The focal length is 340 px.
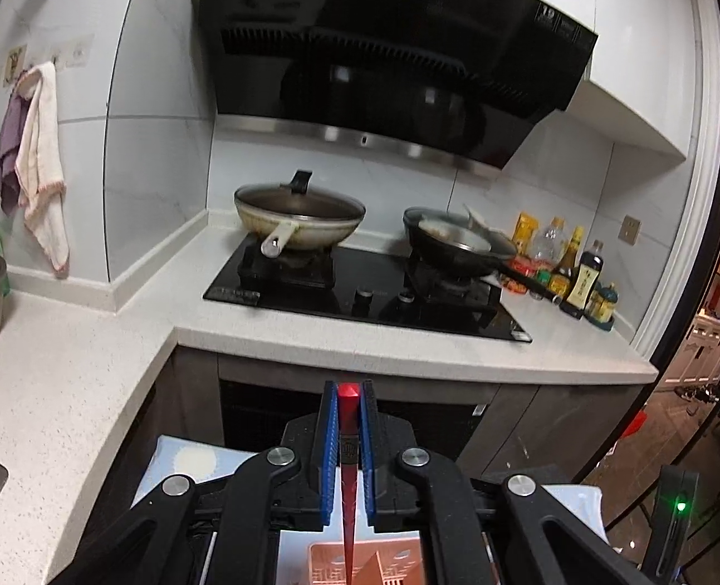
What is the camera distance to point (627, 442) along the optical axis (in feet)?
5.088

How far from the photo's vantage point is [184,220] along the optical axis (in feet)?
2.823

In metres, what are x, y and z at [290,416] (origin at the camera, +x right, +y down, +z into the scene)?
(-0.146, 0.263, 0.684)

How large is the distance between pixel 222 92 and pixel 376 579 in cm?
105.7

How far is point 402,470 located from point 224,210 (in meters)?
1.121

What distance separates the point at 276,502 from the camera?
0.064m

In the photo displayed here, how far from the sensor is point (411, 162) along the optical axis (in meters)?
1.030

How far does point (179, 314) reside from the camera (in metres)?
0.577

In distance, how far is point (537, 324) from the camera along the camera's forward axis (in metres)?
0.874

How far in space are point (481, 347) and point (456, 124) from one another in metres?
0.614

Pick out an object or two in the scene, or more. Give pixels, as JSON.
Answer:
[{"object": "red chopstick", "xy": [348, 496]}]

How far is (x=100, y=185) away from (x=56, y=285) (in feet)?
0.804

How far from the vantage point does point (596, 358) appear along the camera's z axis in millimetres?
766

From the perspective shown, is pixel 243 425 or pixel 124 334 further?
pixel 243 425

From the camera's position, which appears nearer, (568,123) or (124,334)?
(124,334)

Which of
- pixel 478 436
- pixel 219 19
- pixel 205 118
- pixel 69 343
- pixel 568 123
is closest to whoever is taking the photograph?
pixel 69 343

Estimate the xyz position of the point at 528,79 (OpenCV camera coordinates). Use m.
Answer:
(0.399, -0.500, 0.618)

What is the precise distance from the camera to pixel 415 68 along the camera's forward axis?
725mm
